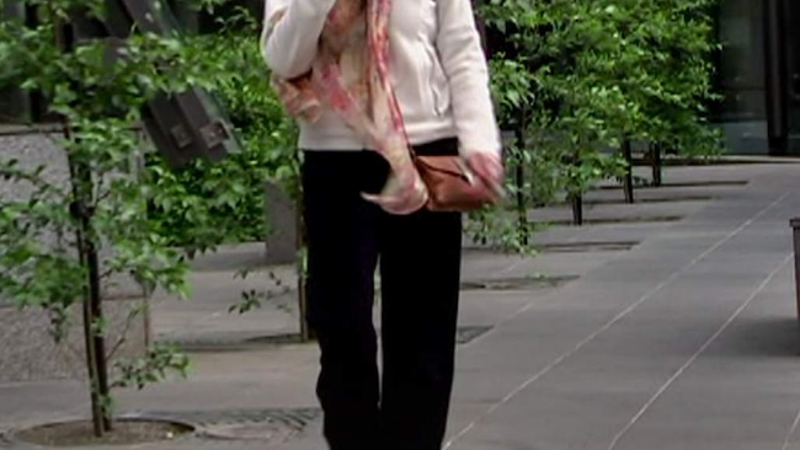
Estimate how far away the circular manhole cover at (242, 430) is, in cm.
1172.9
